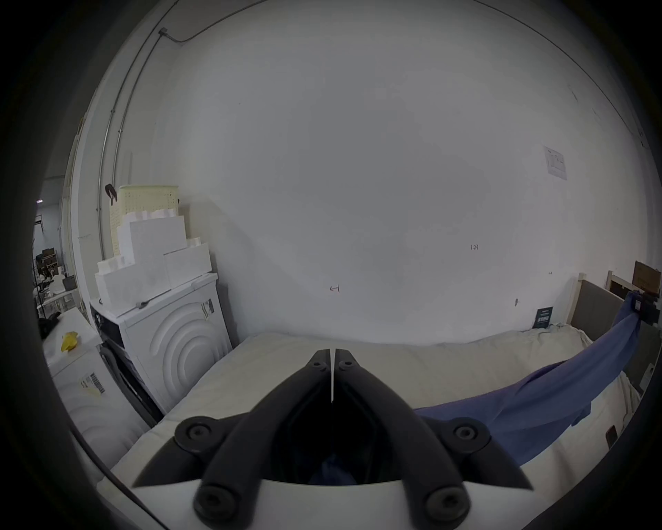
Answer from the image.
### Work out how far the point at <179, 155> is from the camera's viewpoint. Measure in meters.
about 0.900 m

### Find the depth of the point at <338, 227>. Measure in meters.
about 0.835 m

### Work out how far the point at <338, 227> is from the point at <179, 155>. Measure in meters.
about 1.177 m

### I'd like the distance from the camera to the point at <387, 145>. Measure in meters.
about 0.706 m

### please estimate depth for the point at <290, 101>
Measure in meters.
about 0.721 m

